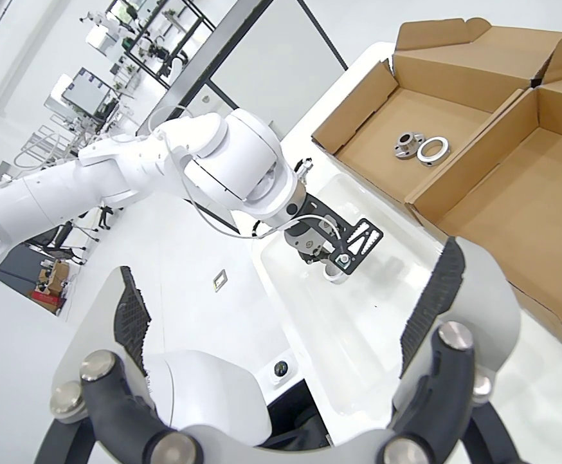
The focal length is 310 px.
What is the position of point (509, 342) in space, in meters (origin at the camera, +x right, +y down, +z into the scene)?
(0.057, 0.028, 0.071)

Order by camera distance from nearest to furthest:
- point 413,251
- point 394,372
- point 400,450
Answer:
point 400,450 → point 394,372 → point 413,251

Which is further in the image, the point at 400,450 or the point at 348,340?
the point at 348,340

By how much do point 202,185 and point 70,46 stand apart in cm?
651.4

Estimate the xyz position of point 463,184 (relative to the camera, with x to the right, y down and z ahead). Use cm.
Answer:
(24.9, -6.6, 41.6)

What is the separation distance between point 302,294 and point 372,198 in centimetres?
21.3

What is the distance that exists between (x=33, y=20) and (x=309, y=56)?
612.0 cm

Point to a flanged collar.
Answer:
[405, 145]

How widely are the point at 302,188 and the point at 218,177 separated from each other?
4.24 inches

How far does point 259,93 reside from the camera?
1033 millimetres

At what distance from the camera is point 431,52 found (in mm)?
576

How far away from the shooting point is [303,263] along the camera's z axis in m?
0.588

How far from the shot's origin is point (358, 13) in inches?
99.05

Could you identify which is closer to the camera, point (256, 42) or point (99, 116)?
point (256, 42)

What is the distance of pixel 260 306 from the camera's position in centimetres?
170.9

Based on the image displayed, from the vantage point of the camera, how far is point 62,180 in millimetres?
442

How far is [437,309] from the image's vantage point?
0.081 meters

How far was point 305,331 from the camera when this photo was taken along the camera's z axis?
508 mm
